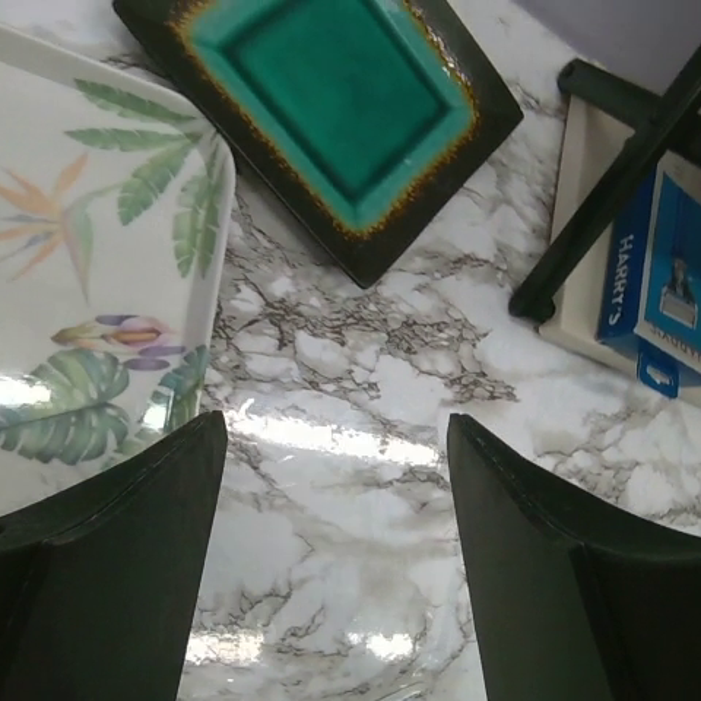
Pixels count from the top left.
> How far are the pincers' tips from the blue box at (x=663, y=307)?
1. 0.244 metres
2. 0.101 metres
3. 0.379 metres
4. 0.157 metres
3. 0.379 metres
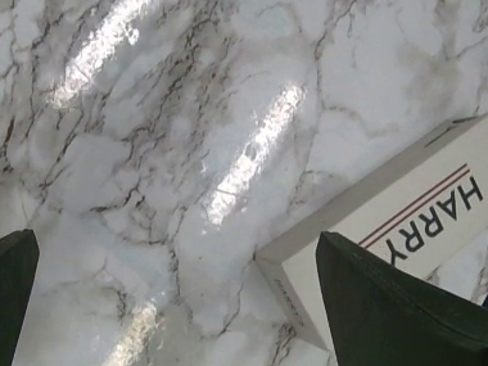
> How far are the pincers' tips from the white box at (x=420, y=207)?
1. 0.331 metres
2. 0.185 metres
2. 0.185 metres
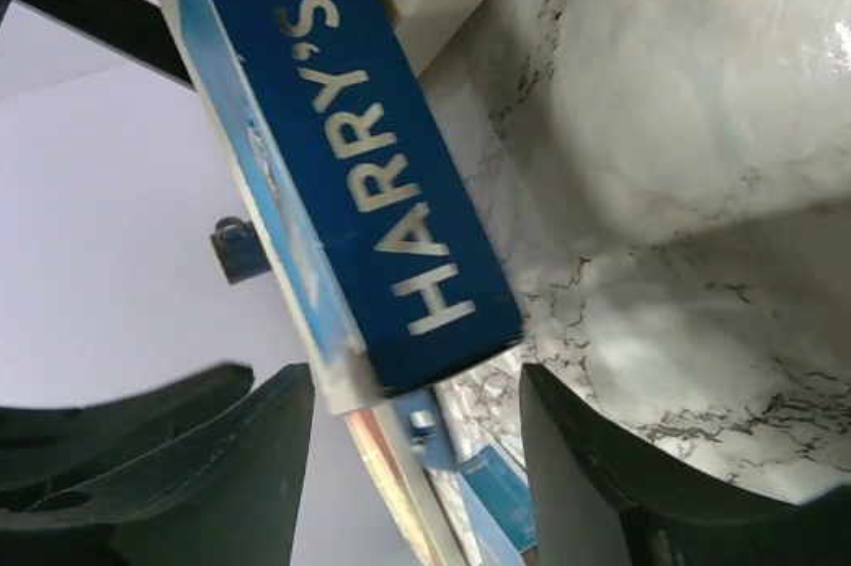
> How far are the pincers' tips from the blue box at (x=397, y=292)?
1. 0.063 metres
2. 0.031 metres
2. 0.031 metres
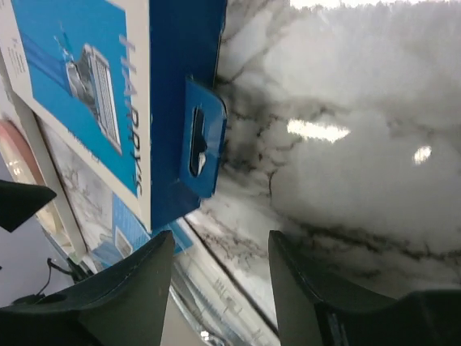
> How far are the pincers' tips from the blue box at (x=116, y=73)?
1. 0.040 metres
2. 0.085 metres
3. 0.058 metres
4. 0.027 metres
2. 0.085 metres
